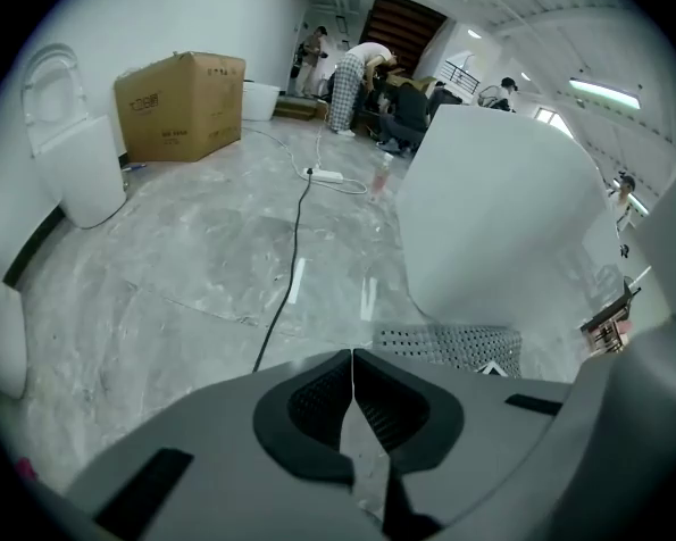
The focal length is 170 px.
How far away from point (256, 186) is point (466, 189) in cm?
84.3

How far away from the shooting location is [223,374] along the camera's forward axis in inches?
12.15

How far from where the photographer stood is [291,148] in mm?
1164

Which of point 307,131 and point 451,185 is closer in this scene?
point 451,185

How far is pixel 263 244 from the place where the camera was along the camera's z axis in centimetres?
54.3

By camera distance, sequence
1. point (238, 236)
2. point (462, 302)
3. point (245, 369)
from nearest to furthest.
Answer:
point (245, 369)
point (462, 302)
point (238, 236)

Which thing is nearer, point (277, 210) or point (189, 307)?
point (189, 307)

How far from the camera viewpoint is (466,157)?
0.368m

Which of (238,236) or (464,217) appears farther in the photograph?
(238,236)

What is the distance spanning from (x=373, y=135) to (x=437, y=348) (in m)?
2.762

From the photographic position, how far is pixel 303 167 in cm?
96.7

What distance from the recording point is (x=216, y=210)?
59.0 centimetres

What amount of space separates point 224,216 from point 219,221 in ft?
0.093

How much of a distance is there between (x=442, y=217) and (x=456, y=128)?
13.66 inches

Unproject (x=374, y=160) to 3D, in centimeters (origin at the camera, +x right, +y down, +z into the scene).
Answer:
(32.5, -101.4, 140.3)

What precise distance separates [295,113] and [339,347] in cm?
315.4

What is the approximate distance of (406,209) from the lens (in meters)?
0.765

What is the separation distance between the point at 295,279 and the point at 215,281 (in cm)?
23.1

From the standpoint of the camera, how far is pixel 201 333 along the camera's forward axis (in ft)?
1.130

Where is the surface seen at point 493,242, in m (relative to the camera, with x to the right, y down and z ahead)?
(0.340, -0.061, 0.293)

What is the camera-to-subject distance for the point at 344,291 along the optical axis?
50.9cm

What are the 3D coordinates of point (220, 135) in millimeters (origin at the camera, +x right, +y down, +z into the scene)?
(-834, -939, 897)

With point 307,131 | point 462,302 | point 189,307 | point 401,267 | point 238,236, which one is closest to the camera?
point 189,307
